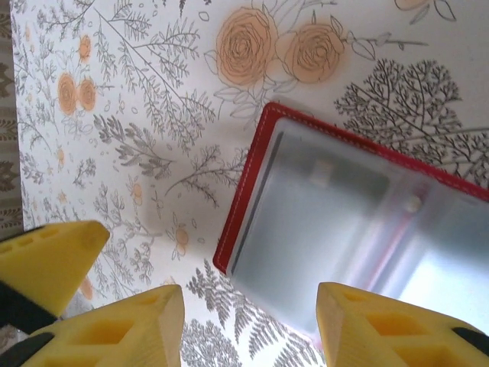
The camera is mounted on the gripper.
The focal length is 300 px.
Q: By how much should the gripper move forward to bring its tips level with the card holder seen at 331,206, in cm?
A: 4.5 cm.
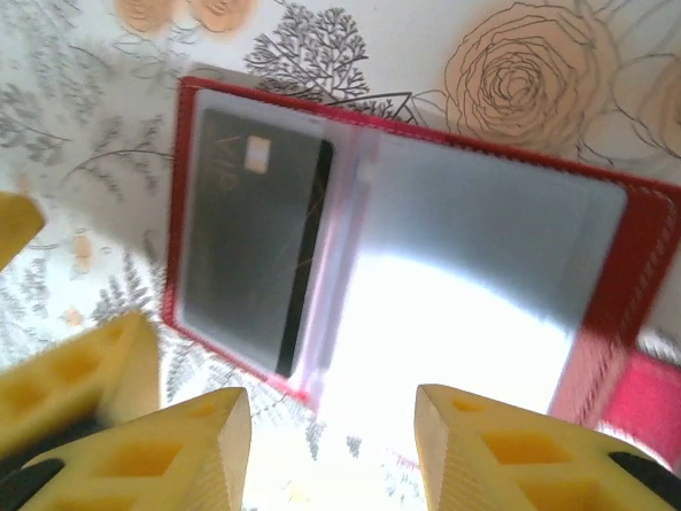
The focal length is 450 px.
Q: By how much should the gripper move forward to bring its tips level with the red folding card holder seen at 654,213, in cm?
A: 2.5 cm.
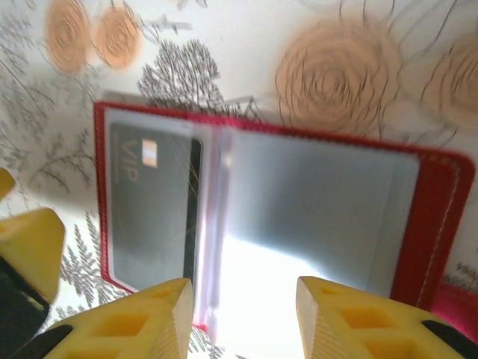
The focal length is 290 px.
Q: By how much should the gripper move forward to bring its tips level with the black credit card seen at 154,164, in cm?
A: 5.0 cm.
